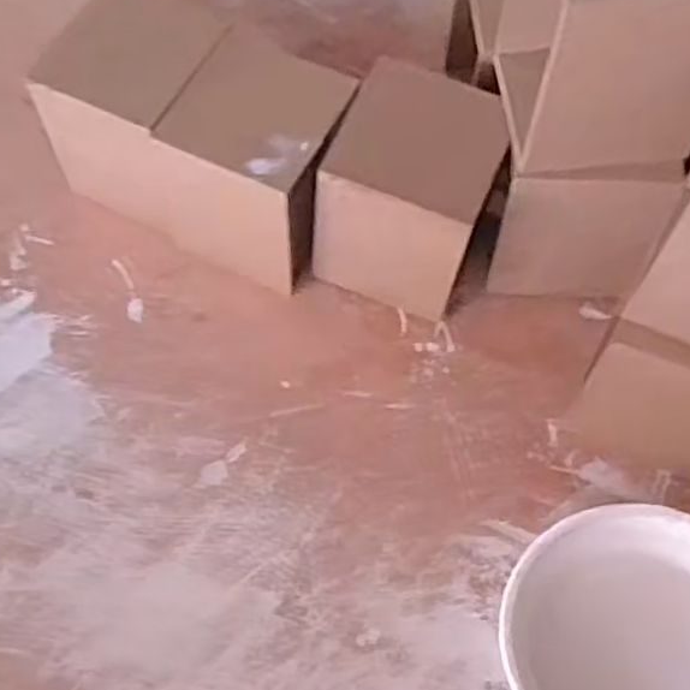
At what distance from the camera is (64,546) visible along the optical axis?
514 mm

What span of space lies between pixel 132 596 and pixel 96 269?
0.28 m

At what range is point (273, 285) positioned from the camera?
62.9 centimetres

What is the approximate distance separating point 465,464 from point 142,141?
326mm

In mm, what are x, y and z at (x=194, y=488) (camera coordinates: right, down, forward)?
(-112, 107, 543)

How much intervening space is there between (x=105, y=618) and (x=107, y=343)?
0.723 feet

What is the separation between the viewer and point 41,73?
591 millimetres

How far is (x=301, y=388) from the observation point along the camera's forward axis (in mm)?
589

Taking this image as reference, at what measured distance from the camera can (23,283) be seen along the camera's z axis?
0.64m

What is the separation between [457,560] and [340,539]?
8.3 centimetres

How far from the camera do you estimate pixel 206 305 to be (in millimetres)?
627

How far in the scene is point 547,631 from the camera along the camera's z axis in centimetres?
46.7

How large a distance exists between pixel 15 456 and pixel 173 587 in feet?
0.53

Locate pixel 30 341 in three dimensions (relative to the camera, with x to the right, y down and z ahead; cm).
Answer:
(-25.0, 0.2, 60.5)

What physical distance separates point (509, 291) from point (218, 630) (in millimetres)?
346

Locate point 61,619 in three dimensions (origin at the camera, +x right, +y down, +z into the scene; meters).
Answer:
(-0.197, 0.189, 0.486)

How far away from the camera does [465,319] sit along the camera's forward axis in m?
0.63

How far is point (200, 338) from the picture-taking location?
61.1cm
